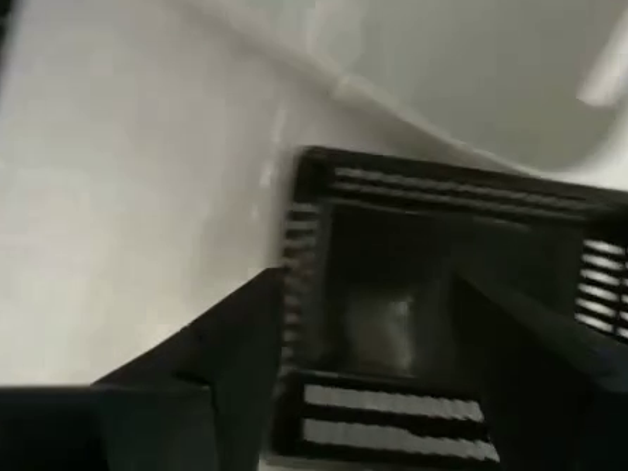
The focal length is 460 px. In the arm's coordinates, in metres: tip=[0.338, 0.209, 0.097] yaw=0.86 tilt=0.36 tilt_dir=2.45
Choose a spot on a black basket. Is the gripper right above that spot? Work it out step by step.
Black basket: pixel (396, 219)
Where the gripper would land: (362, 261)
Gap right in the image ≈ 0.016 m
Gap up in the image ≈ 0.019 m
Image right, in the arm's axes = (cos(yaw), sin(yaw)) = (cos(0.86), sin(0.86)) = (0.652, 0.758)
Image up, in the arm's axes = (-sin(yaw), cos(yaw)) = (-0.758, 0.652)
Move = gap right * image right + gap up * image up = 0.016 * (0.652, 0.758) + 0.019 * (-0.758, 0.652) = (-0.004, 0.025) m
Goal = tip + move = (0.338, 0.209) + (-0.004, 0.025) = (0.334, 0.234) m
Length of the move = sqrt((-0.004)^2 + 0.025^2) = 0.025 m
Lined up (within 0.02 m)? 0.025 >= 0.02, so no
